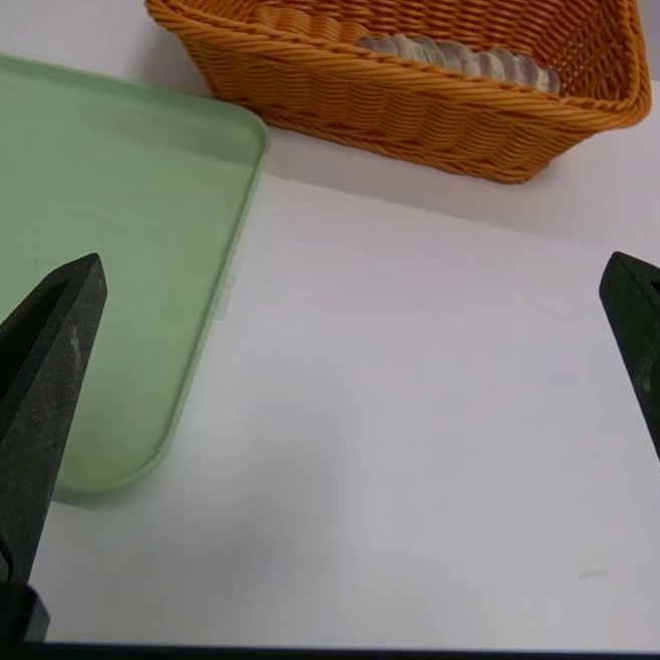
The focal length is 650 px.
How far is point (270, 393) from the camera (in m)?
0.33
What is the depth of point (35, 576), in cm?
26.8
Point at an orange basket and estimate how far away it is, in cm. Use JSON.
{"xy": [269, 3], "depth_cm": 50.3}
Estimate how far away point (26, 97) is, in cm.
42.5
